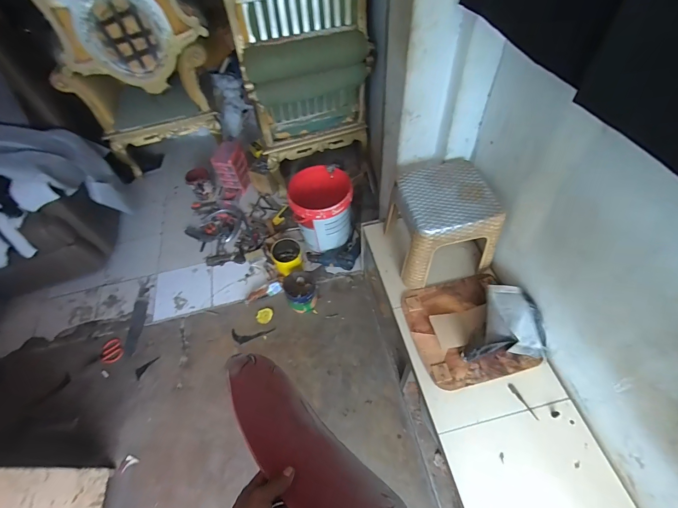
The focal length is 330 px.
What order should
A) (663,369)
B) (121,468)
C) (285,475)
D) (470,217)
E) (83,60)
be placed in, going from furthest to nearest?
(83,60) > (121,468) > (470,217) > (663,369) > (285,475)

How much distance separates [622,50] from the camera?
44.4 centimetres

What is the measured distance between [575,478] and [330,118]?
1689 mm

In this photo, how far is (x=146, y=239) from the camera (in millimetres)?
1895

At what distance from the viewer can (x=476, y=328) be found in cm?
104.5

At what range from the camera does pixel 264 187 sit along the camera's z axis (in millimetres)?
1984

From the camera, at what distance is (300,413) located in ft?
1.945

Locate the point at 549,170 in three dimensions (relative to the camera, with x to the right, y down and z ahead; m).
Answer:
(0.533, -0.212, 0.825)

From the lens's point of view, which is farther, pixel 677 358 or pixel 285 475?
pixel 677 358

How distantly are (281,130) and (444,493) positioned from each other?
5.525 feet

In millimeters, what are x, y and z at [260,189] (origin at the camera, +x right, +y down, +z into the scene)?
(-476, -394, 1989)

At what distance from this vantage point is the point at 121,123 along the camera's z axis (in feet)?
6.389

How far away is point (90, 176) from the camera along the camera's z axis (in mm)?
1684

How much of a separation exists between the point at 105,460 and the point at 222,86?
7.631 ft

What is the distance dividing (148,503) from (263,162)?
167.2cm

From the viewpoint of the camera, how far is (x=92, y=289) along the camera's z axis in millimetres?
1687

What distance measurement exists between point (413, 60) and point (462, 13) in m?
0.153

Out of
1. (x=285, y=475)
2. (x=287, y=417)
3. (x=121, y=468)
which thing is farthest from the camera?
(x=121, y=468)

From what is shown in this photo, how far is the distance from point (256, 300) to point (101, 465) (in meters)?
0.821

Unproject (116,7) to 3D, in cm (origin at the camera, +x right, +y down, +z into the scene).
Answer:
(-106.9, -118.7, 157.0)

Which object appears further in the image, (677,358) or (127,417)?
(127,417)

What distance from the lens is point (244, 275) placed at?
169.4 centimetres

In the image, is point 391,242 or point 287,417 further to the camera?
point 391,242
